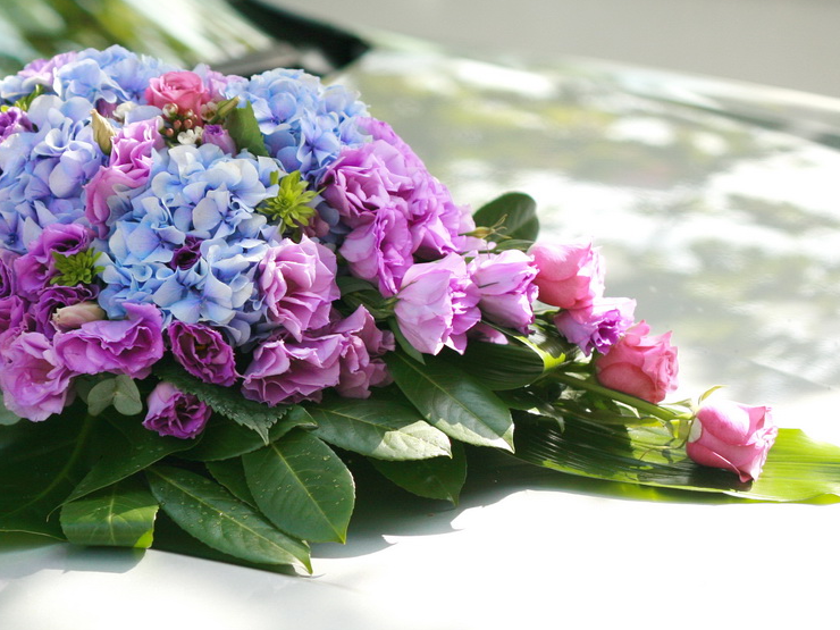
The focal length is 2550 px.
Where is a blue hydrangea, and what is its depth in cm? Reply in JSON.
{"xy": [199, 229], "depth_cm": 132.1}
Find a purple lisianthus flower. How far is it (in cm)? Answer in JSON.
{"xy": [115, 344], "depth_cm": 131.7}
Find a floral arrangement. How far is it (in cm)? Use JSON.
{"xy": [154, 328], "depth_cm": 131.6}
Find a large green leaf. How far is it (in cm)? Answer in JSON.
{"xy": [678, 471], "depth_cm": 134.2}
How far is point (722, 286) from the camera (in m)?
1.544
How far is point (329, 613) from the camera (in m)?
1.232
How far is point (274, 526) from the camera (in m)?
1.284
